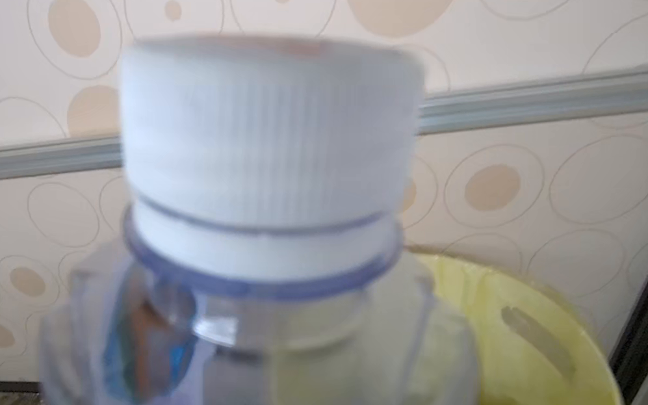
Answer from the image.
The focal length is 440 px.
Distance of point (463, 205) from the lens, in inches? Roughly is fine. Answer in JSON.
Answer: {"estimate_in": 22}
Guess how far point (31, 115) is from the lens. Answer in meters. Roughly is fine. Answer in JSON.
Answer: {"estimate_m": 0.48}
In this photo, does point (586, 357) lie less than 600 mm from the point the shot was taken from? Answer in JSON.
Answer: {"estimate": true}
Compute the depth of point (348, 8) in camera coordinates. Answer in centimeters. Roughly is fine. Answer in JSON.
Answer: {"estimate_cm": 45}
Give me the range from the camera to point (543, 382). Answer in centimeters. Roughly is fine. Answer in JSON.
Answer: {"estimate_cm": 45}
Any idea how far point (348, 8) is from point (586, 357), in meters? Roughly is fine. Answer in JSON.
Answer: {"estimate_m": 0.35}
